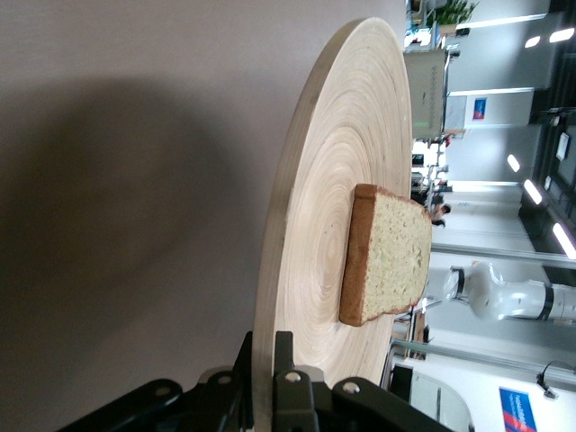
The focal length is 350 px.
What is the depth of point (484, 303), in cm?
100.5
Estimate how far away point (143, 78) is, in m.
0.214
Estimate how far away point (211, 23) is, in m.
0.272
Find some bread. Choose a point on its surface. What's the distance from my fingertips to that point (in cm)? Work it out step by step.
Where the fingertips would meet: pixel (268, 351), depth: about 16.4 cm
Bread: pixel (391, 225), depth: about 28.8 cm
Ahead = object depth - fingertip depth = 28.8 - 16.4 = 12.4 cm
Right of the fingertips: about 9.3 cm
Down from the fingertips: about -5.8 cm
Straight-line distance = sqrt(ahead^2 + right^2 + down^2) = sqrt(12.4^2 + 9.3^2 + (-5.8)^2) = 16.5 cm
